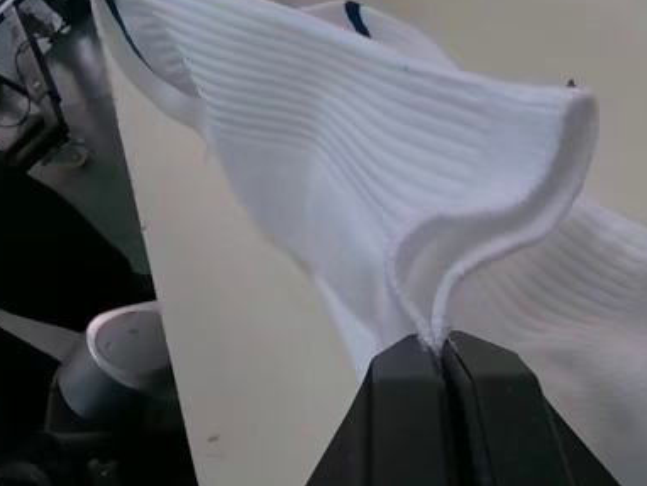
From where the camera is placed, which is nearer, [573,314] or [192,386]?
[573,314]

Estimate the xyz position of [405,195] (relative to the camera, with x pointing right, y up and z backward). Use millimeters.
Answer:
(16, 9, -128)

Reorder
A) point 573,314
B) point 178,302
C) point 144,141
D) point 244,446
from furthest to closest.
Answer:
point 144,141 → point 178,302 → point 244,446 → point 573,314

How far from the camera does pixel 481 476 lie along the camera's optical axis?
0.203 ft

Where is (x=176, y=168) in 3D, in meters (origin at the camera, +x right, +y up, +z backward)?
(-0.064, 0.032, -0.300)

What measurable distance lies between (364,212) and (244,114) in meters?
0.051

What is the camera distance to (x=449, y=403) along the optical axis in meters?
0.075

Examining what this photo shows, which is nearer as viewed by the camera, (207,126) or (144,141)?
(207,126)

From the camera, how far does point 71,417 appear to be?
41.5cm

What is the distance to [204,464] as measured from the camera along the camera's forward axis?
0.706ft

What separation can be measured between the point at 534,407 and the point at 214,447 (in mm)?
166

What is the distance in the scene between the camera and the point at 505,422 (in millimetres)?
66

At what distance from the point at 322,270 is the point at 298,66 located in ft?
0.157

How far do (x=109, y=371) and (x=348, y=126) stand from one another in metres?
0.320

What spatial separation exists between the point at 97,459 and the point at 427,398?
32.6 centimetres

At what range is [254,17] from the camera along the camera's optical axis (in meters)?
0.167

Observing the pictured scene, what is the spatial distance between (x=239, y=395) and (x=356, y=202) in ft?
0.337

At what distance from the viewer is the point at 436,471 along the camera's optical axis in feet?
0.202

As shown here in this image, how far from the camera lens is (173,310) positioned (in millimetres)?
258

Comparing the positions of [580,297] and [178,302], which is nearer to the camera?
[580,297]

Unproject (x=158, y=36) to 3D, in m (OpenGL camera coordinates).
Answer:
(-0.048, 0.060, -0.203)

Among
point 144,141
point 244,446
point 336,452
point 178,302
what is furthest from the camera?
point 144,141

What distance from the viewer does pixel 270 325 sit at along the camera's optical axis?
0.745 feet
